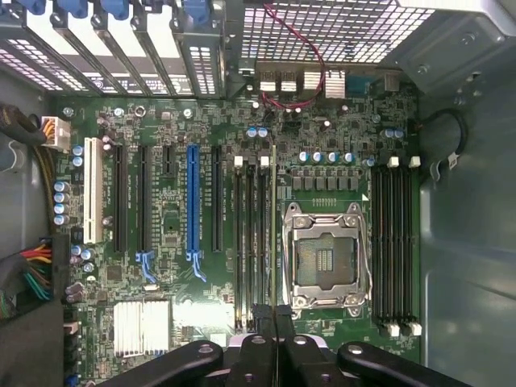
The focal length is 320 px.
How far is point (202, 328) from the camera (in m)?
0.273
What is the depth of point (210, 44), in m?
0.181
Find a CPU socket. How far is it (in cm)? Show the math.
Position in the image: (326, 274)
Endpoints: (326, 214), (327, 307)
Apparent span = √((327 - 326)² + (307 - 214)²) = 93 px
Real span ≈ 8.3 cm
Distance from the camera = focal length × real span / apparent span = 320 × 8.3 / 93 = 28.6 cm
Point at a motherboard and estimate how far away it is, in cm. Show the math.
Position in the image: (208, 210)
Endpoints: (71, 240), (417, 228)
Apparent span = √((417 - 71)² + (240 - 228)²) = 346 px
Real span ≈ 30.4 cm
Distance from the camera = focal length × real span / apparent span = 320 × 30.4 / 346 = 28.1 cm
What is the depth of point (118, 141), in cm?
27.0
